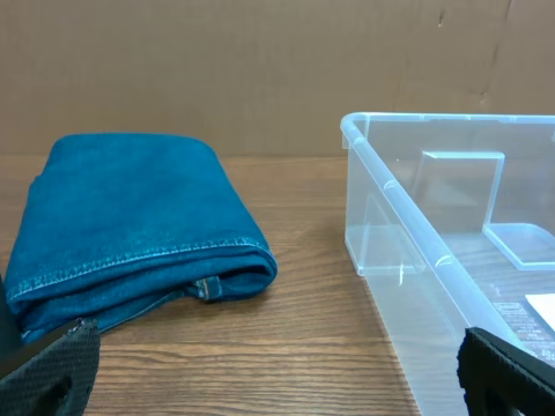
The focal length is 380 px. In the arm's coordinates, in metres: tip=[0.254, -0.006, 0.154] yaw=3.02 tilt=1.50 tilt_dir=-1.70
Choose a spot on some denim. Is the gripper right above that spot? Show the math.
Denim: pixel (125, 232)
Where the gripper would land: below the picture
Gap right in the picture ≈ -0.120 m
Gap up in the picture ≈ 0.193 m
Picture right, in the arm's axes = (cos(yaw), sin(yaw)) = (cos(3.02), sin(3.02)) = (-0.993, 0.121)
Picture up, in the arm's axes = (-sin(yaw), cos(yaw)) = (-0.121, -0.993)
Move = gap right × picture right + gap up × picture up = -0.120 × (-0.993, 0.121) + 0.193 × (-0.121, -0.993) = (0.096, -0.206) m
Goal = tip + move = (0.254, -0.006) + (0.096, -0.206) = (0.350, -0.212) m
Distance to move = √(0.096² + (-0.206)²) = 0.227 m
Lined up (within 0.02 m)? 0.227 ≥ 0.02, so no
